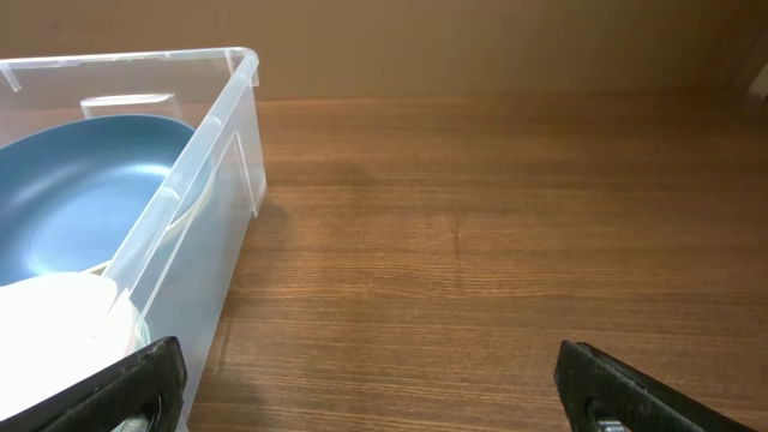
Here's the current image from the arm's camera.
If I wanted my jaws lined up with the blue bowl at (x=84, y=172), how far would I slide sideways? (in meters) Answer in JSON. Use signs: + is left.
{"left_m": 0.283}
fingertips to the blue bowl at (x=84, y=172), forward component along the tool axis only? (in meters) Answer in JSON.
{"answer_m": 0.276}
